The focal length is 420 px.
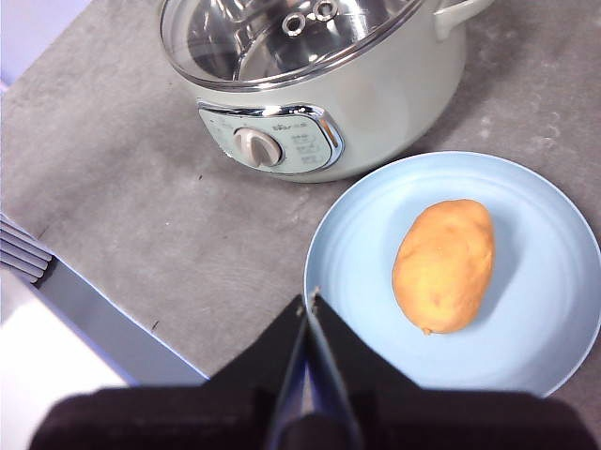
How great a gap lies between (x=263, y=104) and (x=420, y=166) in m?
0.139

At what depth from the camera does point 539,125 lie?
35.3 centimetres

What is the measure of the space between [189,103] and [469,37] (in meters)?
0.323

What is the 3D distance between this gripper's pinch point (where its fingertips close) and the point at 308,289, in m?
0.200

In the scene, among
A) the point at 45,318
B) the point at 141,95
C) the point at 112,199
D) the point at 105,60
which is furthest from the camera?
the point at 105,60

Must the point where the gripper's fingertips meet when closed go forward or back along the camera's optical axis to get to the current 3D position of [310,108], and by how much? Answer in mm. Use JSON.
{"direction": "forward", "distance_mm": 161}

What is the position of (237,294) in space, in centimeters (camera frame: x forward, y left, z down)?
(37.4, 6.3, 6.3)

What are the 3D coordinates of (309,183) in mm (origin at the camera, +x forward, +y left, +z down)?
(406, -1, -39)

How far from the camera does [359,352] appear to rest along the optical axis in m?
0.094

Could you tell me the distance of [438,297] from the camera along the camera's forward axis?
26.4 centimetres

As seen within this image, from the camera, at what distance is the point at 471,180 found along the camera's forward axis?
34.0cm

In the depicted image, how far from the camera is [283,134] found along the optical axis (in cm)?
31.2

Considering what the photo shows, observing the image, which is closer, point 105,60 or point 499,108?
point 499,108

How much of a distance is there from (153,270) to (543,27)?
17.24 inches

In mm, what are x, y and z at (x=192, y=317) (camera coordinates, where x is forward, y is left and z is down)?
(379, 104, 84)

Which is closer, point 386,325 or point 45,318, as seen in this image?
point 386,325

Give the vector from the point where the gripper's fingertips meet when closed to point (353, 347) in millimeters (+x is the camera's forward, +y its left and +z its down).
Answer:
(-38, -10, 2)

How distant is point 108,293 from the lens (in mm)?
423

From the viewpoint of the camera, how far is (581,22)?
38.5cm

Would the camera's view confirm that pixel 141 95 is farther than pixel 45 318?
Yes

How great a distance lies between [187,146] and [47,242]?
0.640 feet

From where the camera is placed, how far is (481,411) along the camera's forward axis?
55 millimetres

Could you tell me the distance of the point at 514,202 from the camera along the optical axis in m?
0.323

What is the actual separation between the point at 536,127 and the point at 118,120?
0.482 m

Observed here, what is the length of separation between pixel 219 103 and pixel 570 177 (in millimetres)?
271

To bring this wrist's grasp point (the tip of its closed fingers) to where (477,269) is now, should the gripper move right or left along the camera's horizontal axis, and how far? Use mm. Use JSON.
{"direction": "right", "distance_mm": 106}

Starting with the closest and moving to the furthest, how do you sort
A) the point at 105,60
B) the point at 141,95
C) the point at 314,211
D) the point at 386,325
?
the point at 386,325 < the point at 314,211 < the point at 141,95 < the point at 105,60
